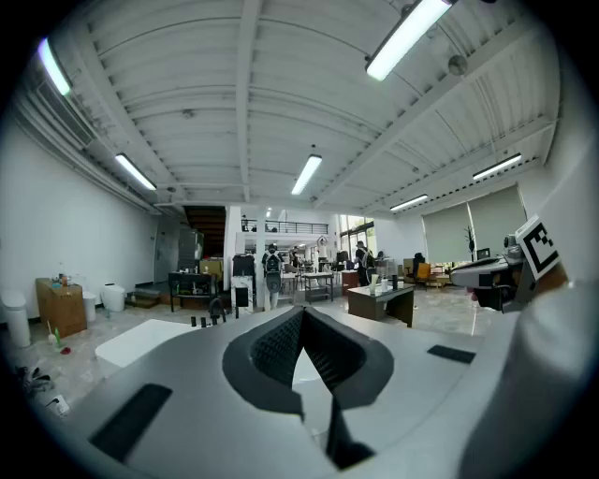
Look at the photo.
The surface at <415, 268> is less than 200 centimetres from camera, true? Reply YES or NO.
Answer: NO
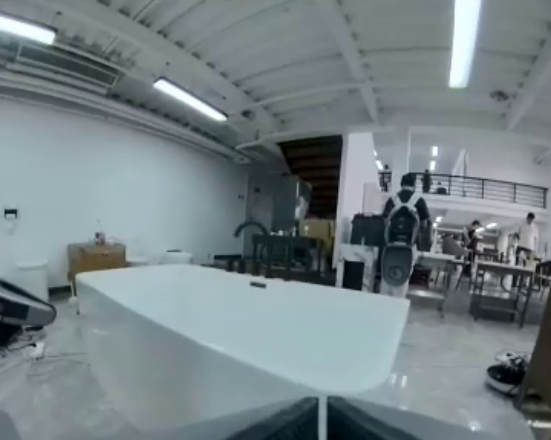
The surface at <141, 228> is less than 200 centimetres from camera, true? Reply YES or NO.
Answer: NO
